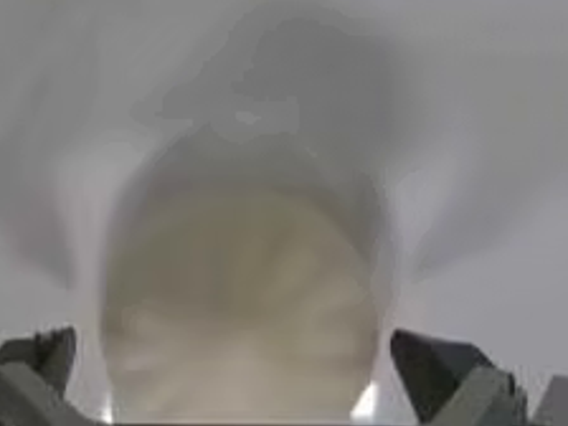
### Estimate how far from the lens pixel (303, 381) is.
roughly 26.8cm

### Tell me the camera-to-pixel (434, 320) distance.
roughly 26.9cm

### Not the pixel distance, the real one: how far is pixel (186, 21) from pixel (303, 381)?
roughly 11.8cm

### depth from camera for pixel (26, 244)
roughly 24.2cm

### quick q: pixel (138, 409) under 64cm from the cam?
yes

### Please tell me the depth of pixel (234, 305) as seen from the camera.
roughly 25.2cm

